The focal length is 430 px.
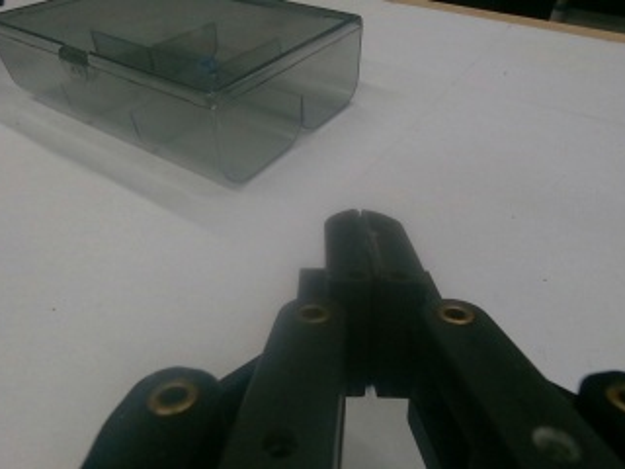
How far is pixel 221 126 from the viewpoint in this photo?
0.591 feet

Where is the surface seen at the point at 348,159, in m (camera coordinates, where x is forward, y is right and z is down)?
(0.222, 0.019, -0.039)

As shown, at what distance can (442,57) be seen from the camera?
0.323 metres

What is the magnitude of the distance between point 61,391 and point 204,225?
0.080m

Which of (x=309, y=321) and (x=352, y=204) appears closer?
(x=309, y=321)

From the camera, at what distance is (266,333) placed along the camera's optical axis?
0.472 ft

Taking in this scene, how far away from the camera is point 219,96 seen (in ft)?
0.575

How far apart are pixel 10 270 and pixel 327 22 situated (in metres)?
0.202

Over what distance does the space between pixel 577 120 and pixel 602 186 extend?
6.9 cm

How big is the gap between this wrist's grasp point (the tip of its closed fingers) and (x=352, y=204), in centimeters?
8.6

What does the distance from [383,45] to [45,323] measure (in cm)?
30.4

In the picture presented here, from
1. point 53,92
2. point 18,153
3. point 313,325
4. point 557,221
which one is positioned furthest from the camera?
point 53,92

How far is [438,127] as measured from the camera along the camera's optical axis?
24.4cm

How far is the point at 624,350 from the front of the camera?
13.4 cm

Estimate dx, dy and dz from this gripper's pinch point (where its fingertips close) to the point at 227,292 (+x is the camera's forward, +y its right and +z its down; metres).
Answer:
(0.045, -0.043, 0.015)

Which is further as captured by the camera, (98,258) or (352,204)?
(352,204)

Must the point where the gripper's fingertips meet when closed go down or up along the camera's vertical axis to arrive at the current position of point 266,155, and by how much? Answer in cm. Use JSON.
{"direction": "up", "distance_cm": 4.6}

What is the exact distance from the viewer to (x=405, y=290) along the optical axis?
7.7 cm

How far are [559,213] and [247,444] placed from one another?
185mm

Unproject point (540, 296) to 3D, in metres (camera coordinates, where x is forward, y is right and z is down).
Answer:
(0.153, 0.083, 0.023)

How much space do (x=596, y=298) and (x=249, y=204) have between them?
0.145m

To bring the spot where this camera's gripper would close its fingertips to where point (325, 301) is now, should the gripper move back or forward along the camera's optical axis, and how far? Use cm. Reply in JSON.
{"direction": "back", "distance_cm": 3.6}

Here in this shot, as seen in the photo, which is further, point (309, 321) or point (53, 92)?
point (53, 92)

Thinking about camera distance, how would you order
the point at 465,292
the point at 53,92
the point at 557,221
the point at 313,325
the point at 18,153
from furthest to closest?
the point at 53,92, the point at 18,153, the point at 557,221, the point at 465,292, the point at 313,325

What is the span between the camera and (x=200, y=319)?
0.149 meters

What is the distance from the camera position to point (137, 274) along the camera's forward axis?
0.163m

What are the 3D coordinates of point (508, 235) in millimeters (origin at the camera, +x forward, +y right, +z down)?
(177, 83, 0)
